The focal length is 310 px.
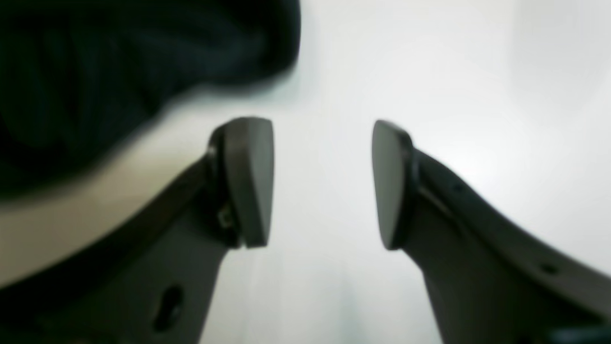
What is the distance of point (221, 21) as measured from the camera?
184 mm

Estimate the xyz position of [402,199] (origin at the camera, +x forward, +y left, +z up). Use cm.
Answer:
(8.3, -2.7, -0.7)

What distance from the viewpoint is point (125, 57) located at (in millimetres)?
172

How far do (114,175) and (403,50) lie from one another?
19.5 cm

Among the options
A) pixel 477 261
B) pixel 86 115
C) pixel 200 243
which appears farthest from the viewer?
pixel 86 115

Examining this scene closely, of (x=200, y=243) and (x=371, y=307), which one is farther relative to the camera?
(x=371, y=307)

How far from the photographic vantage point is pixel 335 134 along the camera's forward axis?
196 mm

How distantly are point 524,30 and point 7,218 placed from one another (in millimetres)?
352

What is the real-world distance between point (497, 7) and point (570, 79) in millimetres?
81

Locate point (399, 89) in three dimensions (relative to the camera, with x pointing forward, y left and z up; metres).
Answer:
(0.203, -0.064, 0.056)

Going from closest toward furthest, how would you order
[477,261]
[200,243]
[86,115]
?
1. [477,261]
2. [200,243]
3. [86,115]

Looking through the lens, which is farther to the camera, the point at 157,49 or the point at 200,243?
the point at 157,49

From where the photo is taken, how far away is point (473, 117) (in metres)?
0.210

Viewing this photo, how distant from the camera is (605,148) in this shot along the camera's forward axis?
0.225 m

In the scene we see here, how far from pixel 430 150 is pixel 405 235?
0.130m

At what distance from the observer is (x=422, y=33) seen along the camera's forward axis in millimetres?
208

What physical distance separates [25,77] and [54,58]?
0.018 meters

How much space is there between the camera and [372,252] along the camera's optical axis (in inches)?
7.60

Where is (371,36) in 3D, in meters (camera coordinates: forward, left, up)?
(0.203, -0.045, 0.091)

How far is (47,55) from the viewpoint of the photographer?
17.0cm

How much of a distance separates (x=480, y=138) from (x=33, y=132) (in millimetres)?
268

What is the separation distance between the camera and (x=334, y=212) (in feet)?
0.629

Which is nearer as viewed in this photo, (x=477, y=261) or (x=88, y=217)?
(x=477, y=261)
